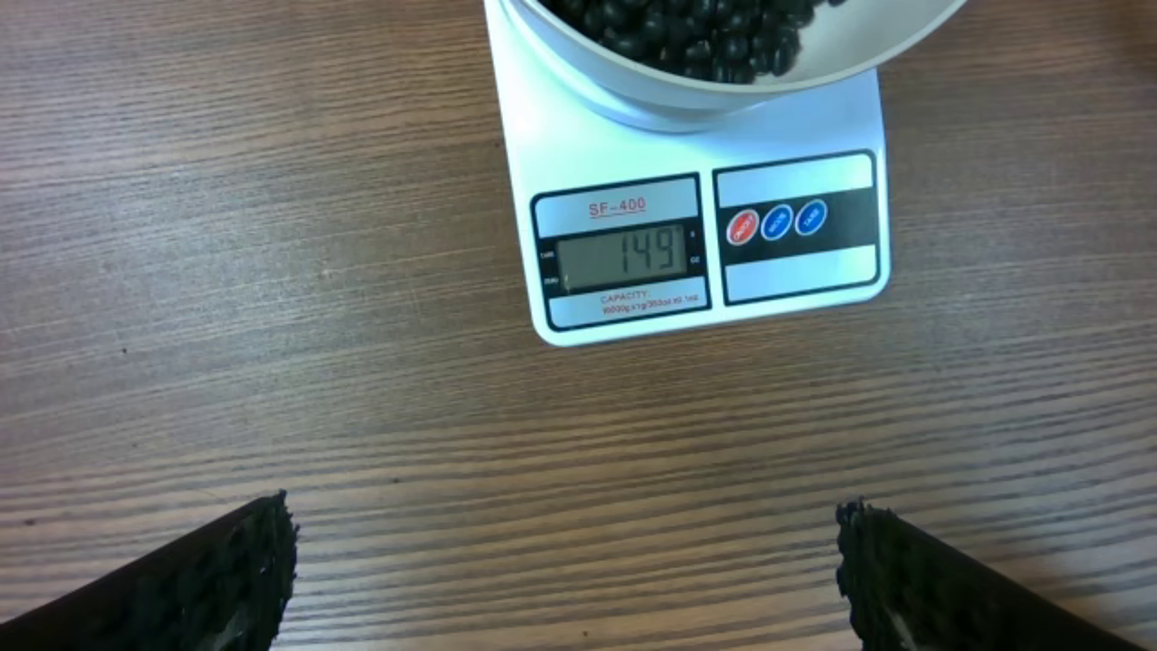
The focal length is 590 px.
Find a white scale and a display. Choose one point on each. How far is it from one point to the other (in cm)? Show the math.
White scale: pixel (700, 226), depth ≈ 23.7 cm
Display: pixel (617, 259), depth ≈ 23.7 cm
Offset in the image plane ≈ 3.6 cm
Depth offset = 23.7 − 23.7 = 0.0 cm
Straight-line distance = √(offset in the image plane² + depth offset²) = √(3.6² + 0.0²) = 3.6 cm
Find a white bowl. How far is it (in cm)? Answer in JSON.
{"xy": [865, 29], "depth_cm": 18.7}
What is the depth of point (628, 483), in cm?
26.2
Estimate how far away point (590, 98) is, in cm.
21.9
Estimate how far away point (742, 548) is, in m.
0.267
